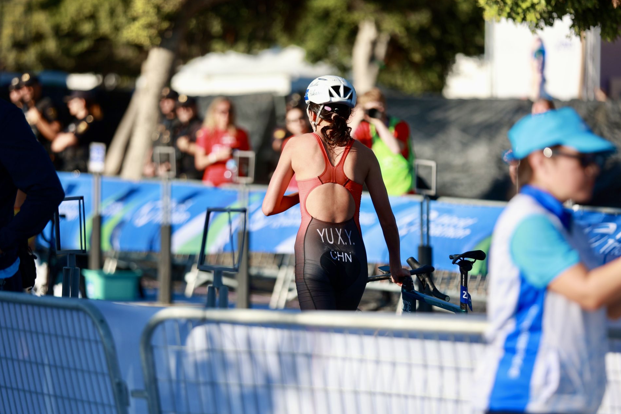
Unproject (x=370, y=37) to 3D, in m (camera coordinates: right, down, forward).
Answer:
(1.76, -5.01, 51.34)

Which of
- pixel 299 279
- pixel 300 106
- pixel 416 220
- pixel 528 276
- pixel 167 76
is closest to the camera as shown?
pixel 528 276

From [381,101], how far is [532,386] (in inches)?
457

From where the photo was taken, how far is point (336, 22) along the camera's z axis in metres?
56.7

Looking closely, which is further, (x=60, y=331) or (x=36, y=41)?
(x=36, y=41)

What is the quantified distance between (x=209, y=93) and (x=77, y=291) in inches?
1823

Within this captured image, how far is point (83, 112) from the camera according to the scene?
2290 cm

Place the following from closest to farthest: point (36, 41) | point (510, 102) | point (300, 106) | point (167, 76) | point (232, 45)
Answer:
point (300, 106) → point (510, 102) → point (167, 76) → point (232, 45) → point (36, 41)

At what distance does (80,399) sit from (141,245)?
12.5 m

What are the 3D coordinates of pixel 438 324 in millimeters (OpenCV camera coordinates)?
(401, 367, 5430)

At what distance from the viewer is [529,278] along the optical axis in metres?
4.99

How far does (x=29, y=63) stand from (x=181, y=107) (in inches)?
1810

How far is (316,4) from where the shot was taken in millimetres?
48216

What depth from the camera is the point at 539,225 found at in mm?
4989

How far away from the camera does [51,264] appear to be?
546 inches

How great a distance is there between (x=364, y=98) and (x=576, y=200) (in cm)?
1144

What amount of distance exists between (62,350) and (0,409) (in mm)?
880

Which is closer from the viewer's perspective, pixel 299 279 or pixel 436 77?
pixel 299 279

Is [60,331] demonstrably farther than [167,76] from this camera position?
No

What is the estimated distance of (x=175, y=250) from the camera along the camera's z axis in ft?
63.2

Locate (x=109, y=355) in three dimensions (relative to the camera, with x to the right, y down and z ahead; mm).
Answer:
(-772, 570, 6699)

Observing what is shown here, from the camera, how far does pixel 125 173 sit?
30.8 meters

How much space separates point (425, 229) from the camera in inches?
635
